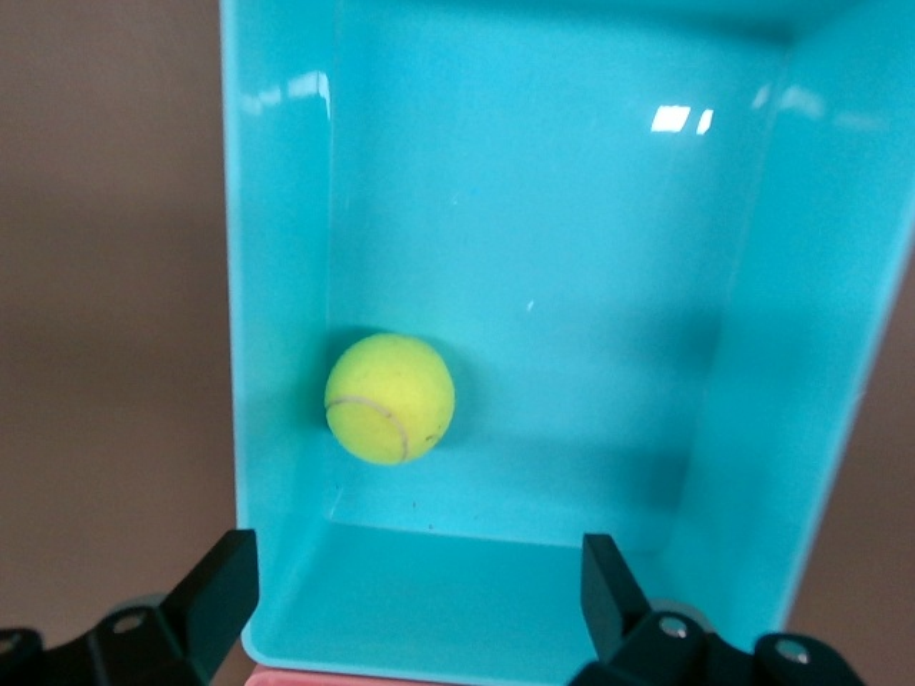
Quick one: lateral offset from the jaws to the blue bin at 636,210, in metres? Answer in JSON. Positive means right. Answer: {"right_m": 0.09}
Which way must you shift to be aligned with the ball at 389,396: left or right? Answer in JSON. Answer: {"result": "left"}
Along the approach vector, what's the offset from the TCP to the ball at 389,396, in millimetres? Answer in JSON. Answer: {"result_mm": 84}
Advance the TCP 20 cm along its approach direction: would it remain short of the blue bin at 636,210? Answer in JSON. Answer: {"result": false}
